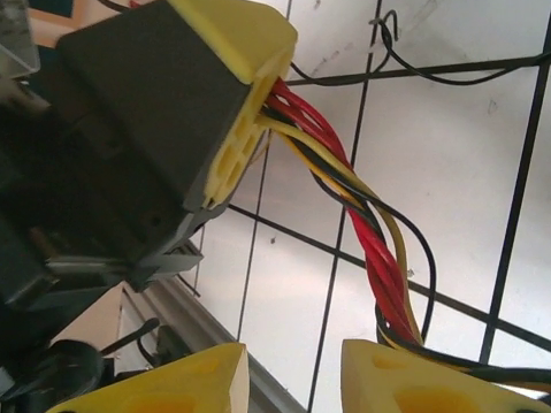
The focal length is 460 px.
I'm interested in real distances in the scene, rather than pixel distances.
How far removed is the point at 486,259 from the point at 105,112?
148 mm

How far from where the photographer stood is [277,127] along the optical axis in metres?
0.144

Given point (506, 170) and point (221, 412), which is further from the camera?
point (506, 170)

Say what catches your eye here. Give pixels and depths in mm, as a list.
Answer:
- tiled table (458, 146): 193 mm

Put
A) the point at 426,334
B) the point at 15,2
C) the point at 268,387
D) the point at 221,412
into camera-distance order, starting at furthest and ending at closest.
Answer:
the point at 268,387
the point at 426,334
the point at 15,2
the point at 221,412

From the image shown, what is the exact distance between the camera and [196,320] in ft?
1.415

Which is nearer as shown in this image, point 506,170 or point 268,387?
point 506,170

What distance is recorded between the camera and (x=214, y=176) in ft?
0.430

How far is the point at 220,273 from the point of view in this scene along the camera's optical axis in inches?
15.45

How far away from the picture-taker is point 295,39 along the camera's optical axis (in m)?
0.146

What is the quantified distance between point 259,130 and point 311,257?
0.456 ft

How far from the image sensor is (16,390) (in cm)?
14.1

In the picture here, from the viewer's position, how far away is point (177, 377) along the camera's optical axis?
0.245 ft

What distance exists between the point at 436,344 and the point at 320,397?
0.309 ft

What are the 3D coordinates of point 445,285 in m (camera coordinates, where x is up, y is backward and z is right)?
(-0.034, -0.194, 0.073)

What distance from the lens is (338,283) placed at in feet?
0.840

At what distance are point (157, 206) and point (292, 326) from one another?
0.630 ft

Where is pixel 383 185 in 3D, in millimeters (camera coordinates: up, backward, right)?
(11, -231, 55)
